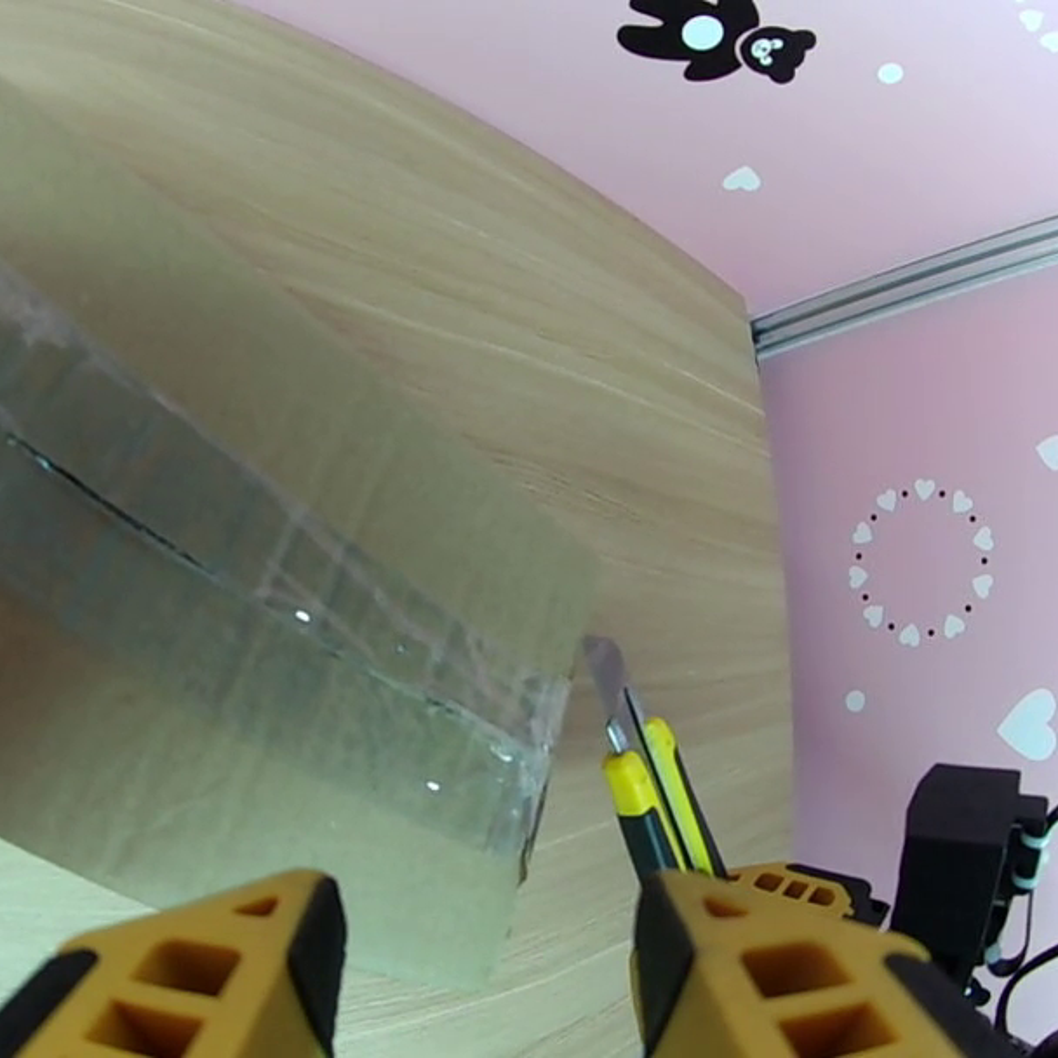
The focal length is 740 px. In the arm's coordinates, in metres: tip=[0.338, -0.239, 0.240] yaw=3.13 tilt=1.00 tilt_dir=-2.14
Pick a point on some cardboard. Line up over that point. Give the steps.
Cardboard: at (136, 575)
Going straight down, the gripper lands at: (294, 850)
Error right in the picture: about -0.039 m
Error up in the picture: about 0.051 m
Picture right, in the arm's axes = (cos(yaw), sin(yaw)) = (cos(3.13), sin(3.13)) = (-1.000, 0.012)
Picture up, in the arm's axes = (-sin(yaw), cos(yaw)) = (-0.012, -1.000)
Move = error right * picture right + error up * picture up = -0.039 * (-1.000, 0.012) + 0.051 * (-0.012, -1.000) = (0.038, -0.051) m
New position = tip + move = (0.338, -0.239) + (0.038, -0.051) = (0.376, -0.290) m
Length of the move = sqrt(0.038^2 + (-0.051)^2) = 0.064 m
Lined up before the move (within 0.02 m)? 0.064 >= 0.02, so no
